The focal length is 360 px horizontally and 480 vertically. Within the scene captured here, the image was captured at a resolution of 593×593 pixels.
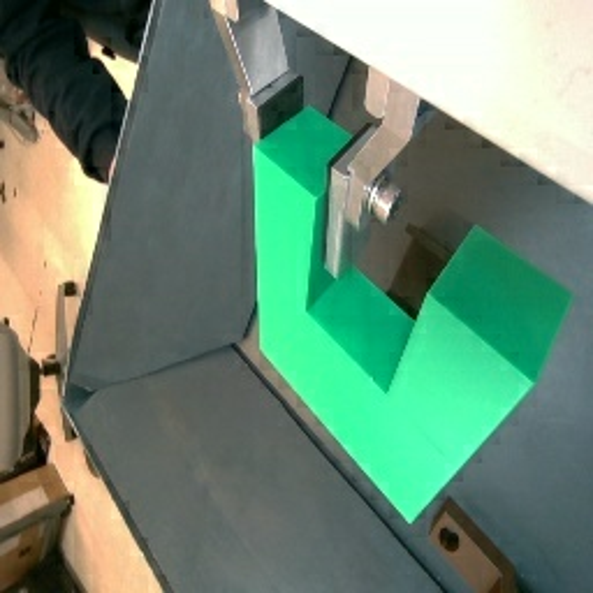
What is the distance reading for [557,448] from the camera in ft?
1.093

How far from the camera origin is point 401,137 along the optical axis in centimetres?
10.6

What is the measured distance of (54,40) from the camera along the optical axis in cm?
63.8

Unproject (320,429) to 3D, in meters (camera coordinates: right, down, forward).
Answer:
(0.039, 0.127, 0.459)

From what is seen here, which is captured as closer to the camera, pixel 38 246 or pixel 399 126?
pixel 399 126

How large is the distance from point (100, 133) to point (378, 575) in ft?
2.083

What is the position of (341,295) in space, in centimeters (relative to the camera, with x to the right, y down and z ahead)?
(2.2, 0.0, 15.6)

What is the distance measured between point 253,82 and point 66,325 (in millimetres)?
2071

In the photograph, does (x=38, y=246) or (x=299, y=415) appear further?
(x=38, y=246)

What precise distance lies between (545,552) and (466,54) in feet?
1.341

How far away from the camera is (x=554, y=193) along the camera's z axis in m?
0.329

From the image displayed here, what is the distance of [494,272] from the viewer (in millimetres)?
105

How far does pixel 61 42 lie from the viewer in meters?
0.643

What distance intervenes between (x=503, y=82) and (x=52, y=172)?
2.453 m

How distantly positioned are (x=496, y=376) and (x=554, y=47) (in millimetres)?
62

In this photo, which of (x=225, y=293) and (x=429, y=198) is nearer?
(x=429, y=198)

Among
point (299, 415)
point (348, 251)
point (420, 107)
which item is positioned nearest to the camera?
point (420, 107)

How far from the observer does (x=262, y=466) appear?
44.6 cm

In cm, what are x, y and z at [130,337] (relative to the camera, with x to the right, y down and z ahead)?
(-21.6, 4.2, 48.8)

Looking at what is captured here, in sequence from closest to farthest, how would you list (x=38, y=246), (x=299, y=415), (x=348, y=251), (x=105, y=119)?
(x=348, y=251)
(x=299, y=415)
(x=105, y=119)
(x=38, y=246)

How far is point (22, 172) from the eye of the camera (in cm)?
222.5

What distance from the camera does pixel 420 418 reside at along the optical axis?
0.126 meters

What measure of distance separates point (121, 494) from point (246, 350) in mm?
205
